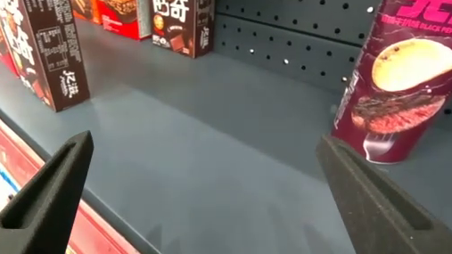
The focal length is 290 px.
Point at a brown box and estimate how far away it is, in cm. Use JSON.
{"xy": [182, 8], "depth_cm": 41.6}
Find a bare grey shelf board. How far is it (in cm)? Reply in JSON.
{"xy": [208, 186], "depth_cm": 25.7}
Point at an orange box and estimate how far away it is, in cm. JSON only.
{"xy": [83, 13], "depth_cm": 56.0}
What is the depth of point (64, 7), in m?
0.29
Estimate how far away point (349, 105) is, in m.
0.28
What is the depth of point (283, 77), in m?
0.41
